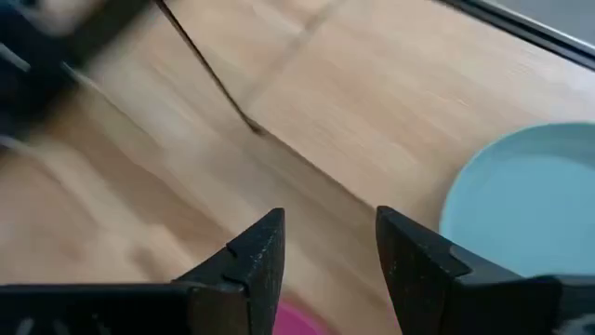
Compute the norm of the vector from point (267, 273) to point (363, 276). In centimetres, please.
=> 20.7
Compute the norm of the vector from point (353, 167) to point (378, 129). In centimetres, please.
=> 3.9
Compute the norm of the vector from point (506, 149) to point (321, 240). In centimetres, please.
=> 16.1
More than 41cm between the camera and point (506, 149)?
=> Nope.
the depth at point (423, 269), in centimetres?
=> 7.1
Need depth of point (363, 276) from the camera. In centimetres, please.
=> 25.8
